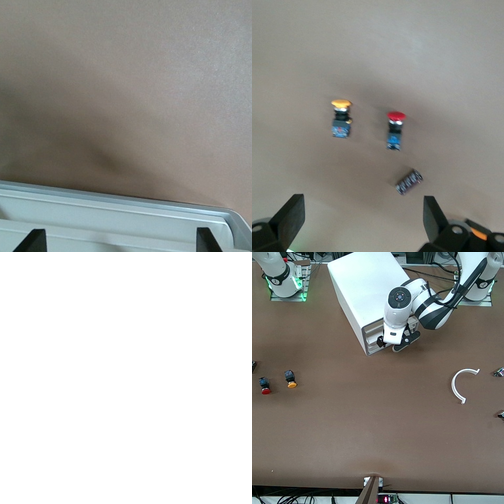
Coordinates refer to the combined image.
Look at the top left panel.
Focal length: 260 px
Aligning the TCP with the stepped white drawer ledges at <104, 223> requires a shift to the left.
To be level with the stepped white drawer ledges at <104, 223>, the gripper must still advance 4 inches.
